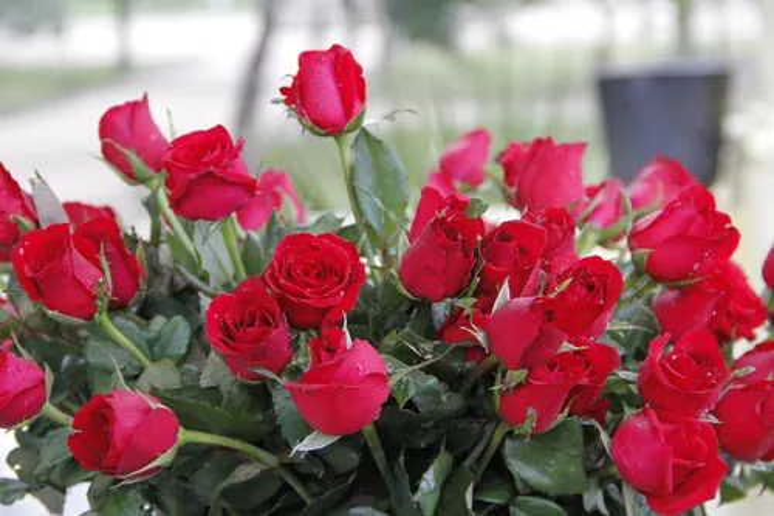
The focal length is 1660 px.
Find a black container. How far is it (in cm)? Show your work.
Position in the image: (664, 115)
Edge pixels: (604, 123), (725, 107)
Size in the image = √((725 - 604)² + (123 - 107)²) = 122 px
True size ≈ 22.9 cm
Depth = focal length · true size / size in the image = 1660 · 22.9 / 122 = 311.6 cm
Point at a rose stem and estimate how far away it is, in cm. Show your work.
Position in the image: (353, 200)
Edge pixels: (338, 135), (375, 281)
Size in the image = √((375 - 338)² + (281 - 135)²) = 151 px
True size ≈ 8.3 cm
Depth = focal length · true size / size in the image = 1660 · 8.3 / 151 = 91.2 cm
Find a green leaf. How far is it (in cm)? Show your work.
Position in the image: (378, 185)
Edge pixels: (364, 129), (390, 236)
Size in the image = √((390 - 364)² + (236 - 129)²) = 110 px
True size ≈ 6.2 cm
Depth = focal length · true size / size in the image = 1660 · 6.2 / 110 = 93.6 cm
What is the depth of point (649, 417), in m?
0.83
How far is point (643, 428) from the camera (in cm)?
82.5
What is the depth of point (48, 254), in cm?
84.2
